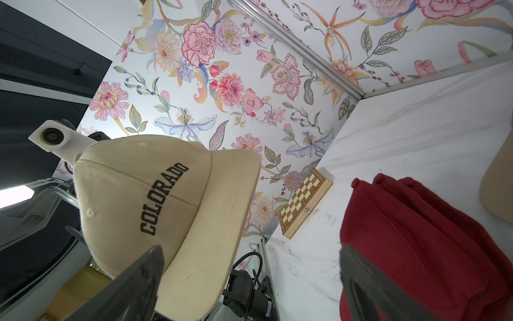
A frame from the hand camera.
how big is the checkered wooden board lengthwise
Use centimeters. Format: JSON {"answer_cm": 23.7}
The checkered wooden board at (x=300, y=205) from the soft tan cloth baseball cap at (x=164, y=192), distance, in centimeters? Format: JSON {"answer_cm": 54.4}
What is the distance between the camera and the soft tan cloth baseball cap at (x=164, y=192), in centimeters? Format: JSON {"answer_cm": 19.0}
